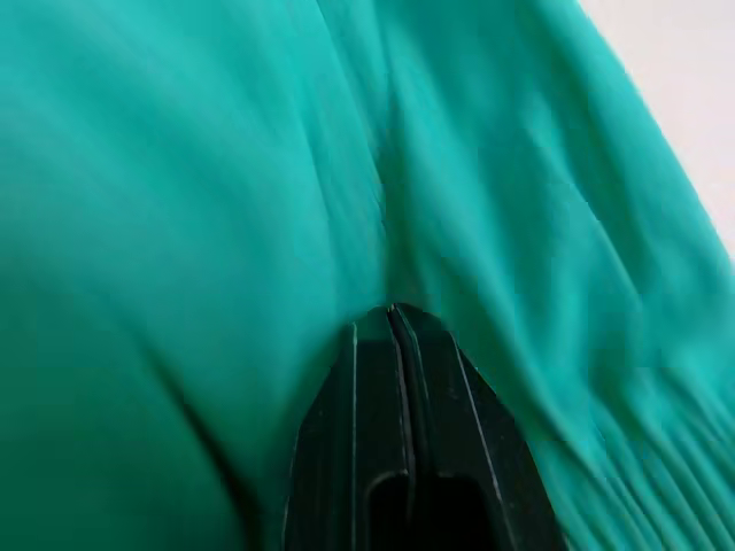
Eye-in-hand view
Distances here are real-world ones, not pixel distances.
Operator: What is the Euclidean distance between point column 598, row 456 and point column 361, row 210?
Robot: 67 millimetres.
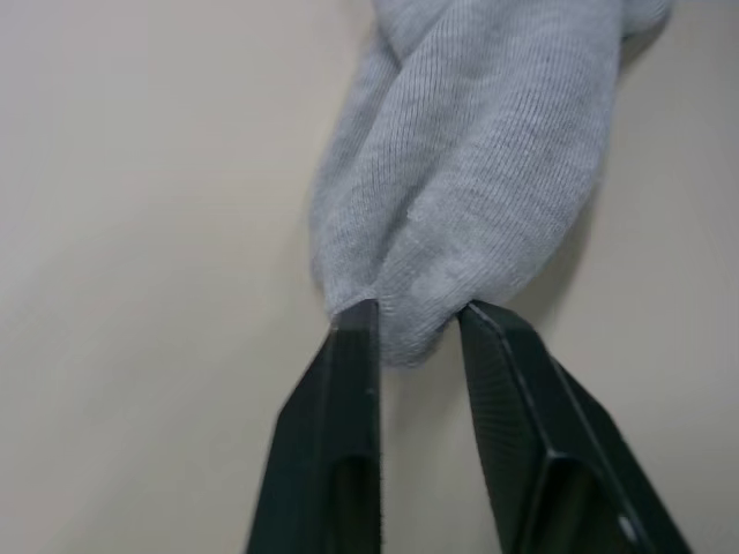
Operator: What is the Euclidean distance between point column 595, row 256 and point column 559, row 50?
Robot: 53 millimetres.
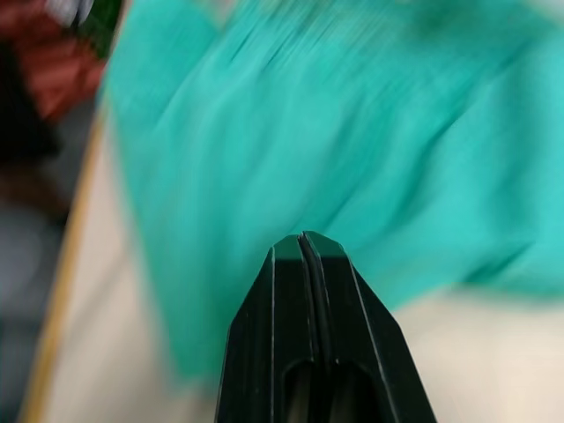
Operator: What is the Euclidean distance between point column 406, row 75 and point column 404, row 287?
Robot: 101 millimetres.
